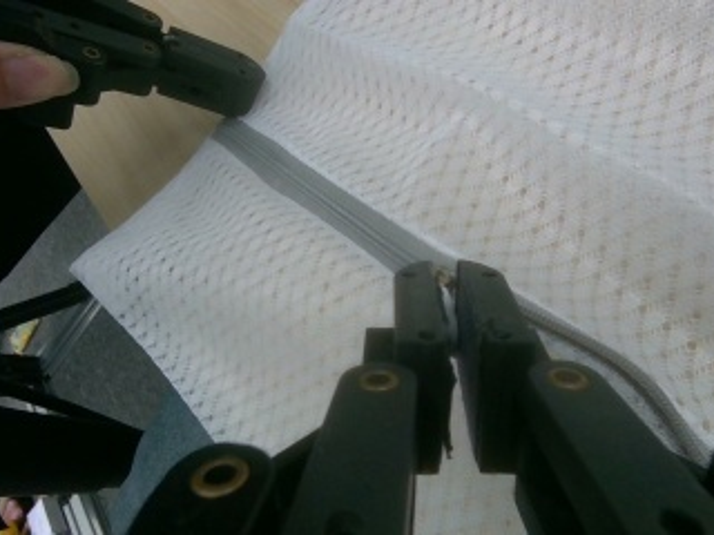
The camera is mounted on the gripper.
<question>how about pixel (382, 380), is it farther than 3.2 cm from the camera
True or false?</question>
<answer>True.</answer>
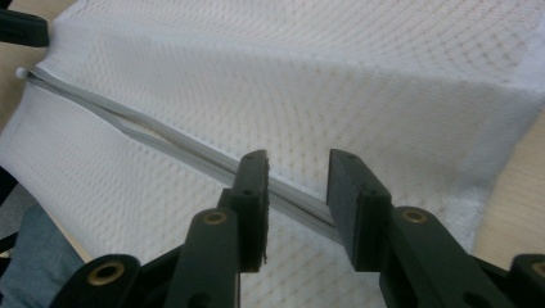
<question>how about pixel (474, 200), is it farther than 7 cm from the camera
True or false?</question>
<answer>True.</answer>
